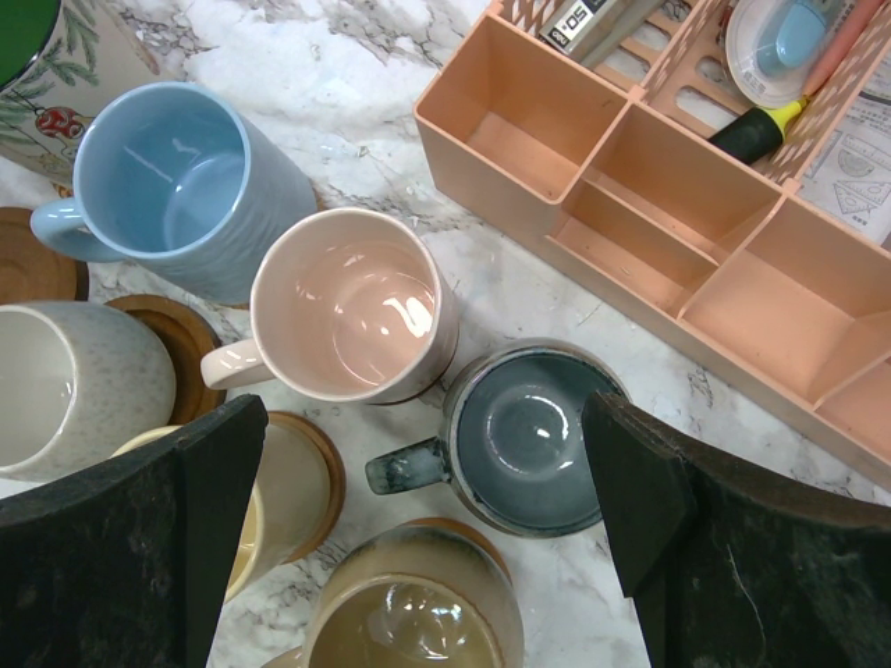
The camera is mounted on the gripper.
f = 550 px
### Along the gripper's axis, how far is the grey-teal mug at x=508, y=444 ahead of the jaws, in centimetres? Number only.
4.0

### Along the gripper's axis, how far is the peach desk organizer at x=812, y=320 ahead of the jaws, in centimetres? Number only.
10.8

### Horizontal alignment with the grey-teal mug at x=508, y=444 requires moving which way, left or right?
right

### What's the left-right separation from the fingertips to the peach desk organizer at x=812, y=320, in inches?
8.0 right

